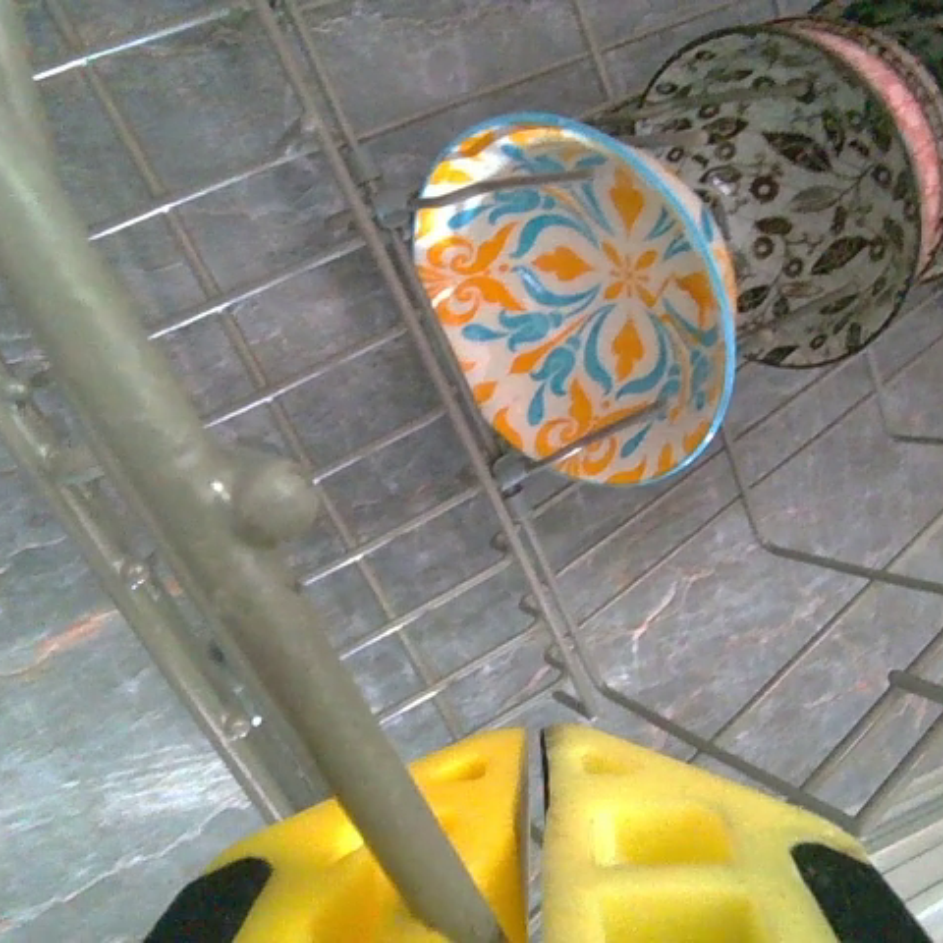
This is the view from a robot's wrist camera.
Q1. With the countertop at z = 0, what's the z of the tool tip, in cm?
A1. The drop is 20.9 cm.

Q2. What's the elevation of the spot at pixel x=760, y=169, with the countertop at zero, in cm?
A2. Its height is 7.2 cm.

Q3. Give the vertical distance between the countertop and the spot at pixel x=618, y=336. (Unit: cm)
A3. Its height is 6.5 cm.

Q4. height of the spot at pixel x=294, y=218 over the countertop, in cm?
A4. Its height is 0.0 cm.

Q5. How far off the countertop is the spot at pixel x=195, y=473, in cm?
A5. Its height is 23.9 cm.

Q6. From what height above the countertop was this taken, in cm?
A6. It's 28.5 cm up.

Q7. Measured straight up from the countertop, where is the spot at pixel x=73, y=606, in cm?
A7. It's 0.0 cm up.

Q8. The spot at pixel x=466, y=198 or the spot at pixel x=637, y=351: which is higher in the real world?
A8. The spot at pixel x=637, y=351 is higher.

